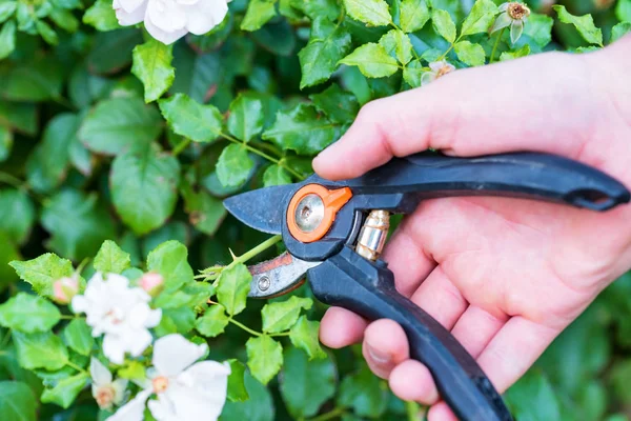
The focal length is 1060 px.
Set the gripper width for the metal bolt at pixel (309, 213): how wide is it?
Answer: 0.014 m
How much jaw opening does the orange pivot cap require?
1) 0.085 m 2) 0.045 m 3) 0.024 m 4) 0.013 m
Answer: 3) 0.024 m
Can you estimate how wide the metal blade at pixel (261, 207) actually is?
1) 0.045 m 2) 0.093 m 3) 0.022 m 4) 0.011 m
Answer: 3) 0.022 m
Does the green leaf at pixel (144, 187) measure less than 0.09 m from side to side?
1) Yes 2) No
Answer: 1) Yes
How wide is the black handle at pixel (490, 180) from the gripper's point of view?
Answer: 0.018 m
